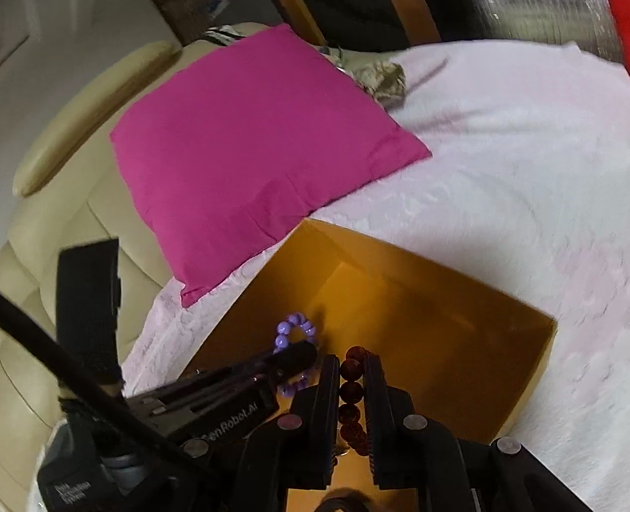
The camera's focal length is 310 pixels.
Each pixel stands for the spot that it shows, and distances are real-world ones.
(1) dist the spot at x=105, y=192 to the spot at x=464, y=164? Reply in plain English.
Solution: The spot at x=105, y=192 and the spot at x=464, y=164 sit about 57.6 centimetres from each other.
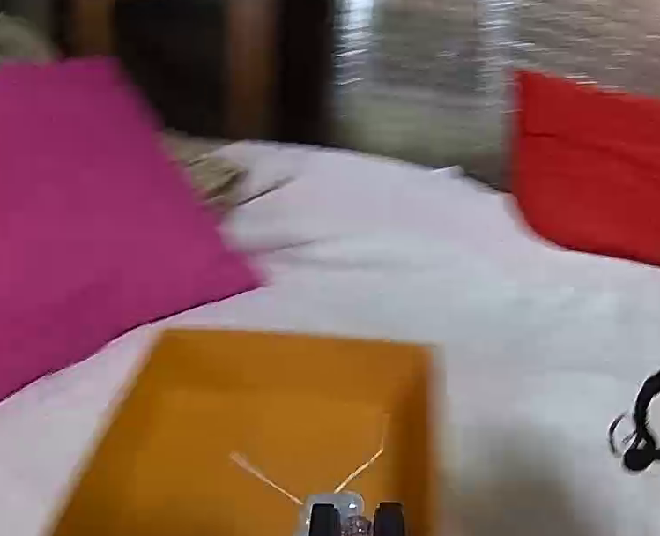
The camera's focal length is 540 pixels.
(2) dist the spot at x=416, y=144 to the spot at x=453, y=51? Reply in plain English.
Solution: The spot at x=416, y=144 and the spot at x=453, y=51 sit about 22.4 centimetres from each other.
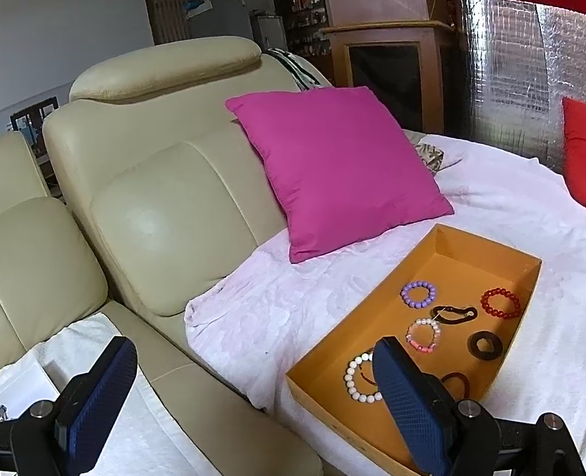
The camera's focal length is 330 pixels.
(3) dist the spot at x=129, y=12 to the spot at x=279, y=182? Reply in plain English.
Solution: The spot at x=129, y=12 and the spot at x=279, y=182 sit about 409.6 centimetres from each other.
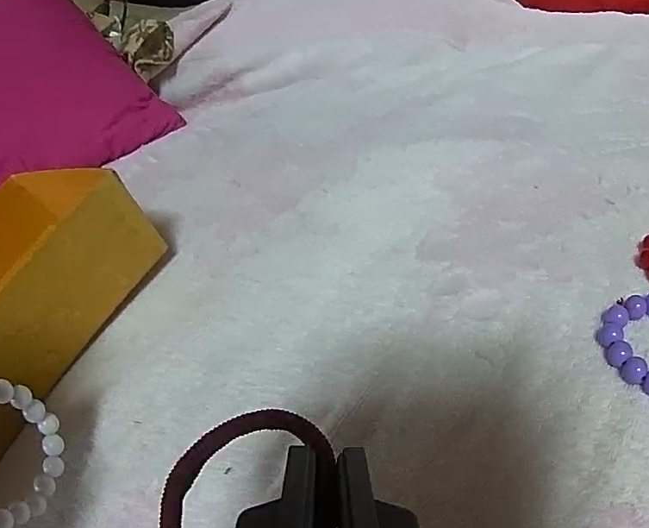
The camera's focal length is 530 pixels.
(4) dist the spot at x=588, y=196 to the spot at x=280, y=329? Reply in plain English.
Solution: The spot at x=588, y=196 and the spot at x=280, y=329 sit about 16.8 centimetres from each other.
